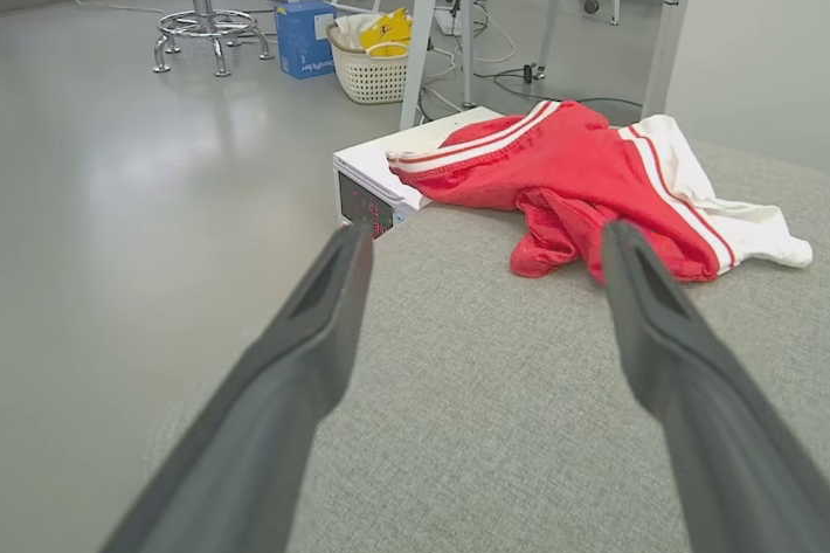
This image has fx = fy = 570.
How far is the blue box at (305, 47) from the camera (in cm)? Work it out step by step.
True span ≈ 21.6 cm
Edges: (305, 0), (305, 77)
Apparent span = 77 − 0 = 77 px
Distance from the camera = focal length × true span ÷ apparent span = 570 × 21.6 ÷ 77 = 159.9 cm
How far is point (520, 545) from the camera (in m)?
0.222
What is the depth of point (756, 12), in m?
0.684
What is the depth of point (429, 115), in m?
1.493
